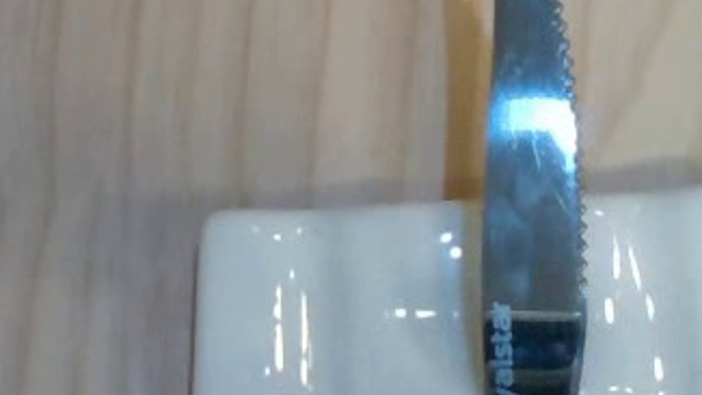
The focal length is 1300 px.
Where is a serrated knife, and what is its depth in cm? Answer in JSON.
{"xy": [534, 173], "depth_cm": 23.7}
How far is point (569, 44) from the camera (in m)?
0.264
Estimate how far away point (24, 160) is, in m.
0.275
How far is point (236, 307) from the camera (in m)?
0.243
